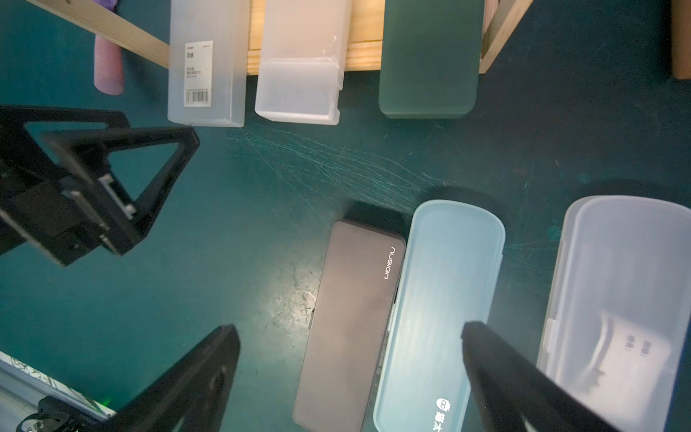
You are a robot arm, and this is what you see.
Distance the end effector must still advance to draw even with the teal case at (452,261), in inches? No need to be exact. The fingertips would draw even with the teal case at (452,261) after a forward move of 4 inches.
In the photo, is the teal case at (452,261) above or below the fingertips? The teal case at (452,261) appears above the fingertips in the photo.
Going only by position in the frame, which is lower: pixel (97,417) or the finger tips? In the frame, pixel (97,417) appears lower than the finger tips.
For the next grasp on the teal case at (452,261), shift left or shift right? Relative to the end effector, the teal case at (452,261) falls on the right.
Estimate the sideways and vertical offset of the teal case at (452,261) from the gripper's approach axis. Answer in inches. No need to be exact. To line the gripper up with the teal case at (452,261) in its own frame, it should move 4 inches to the right and 2 inches down.
